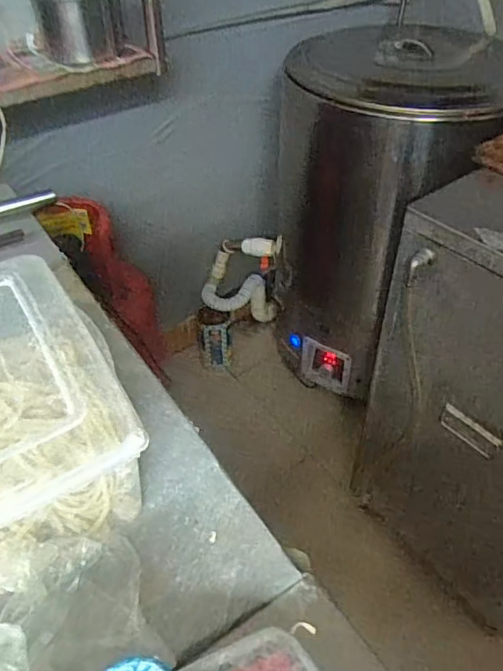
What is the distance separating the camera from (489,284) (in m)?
0.719

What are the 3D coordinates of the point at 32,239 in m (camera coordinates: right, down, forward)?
(-0.278, -0.123, 0.688)

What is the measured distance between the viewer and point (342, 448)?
139.7cm

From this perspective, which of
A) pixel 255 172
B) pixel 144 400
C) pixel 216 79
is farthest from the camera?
pixel 255 172

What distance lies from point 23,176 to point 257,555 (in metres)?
1.038

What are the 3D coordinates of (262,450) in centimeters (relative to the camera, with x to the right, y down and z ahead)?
(2.9, 29.5, 142.6)

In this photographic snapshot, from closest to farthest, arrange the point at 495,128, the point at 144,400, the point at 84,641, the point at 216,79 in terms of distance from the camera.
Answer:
the point at 84,641 → the point at 144,400 → the point at 495,128 → the point at 216,79

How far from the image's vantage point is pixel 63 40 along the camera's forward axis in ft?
2.944

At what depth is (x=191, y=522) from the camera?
0.436m

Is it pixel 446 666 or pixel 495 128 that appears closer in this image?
pixel 495 128

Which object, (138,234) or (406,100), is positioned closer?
(406,100)

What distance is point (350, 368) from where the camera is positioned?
135.0 centimetres

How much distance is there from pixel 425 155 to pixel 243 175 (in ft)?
1.729

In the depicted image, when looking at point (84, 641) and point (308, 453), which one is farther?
point (308, 453)

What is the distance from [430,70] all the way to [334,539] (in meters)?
0.982

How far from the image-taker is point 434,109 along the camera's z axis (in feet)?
3.006

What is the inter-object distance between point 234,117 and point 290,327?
53.2cm

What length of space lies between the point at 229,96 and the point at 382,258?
1.778ft

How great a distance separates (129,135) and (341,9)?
0.609 meters

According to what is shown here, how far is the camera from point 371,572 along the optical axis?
117.7cm

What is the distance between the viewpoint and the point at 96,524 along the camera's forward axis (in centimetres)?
42.0

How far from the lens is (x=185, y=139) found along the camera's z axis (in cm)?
127.0

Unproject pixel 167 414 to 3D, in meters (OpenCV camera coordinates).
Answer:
(-0.078, 0.072, 0.510)
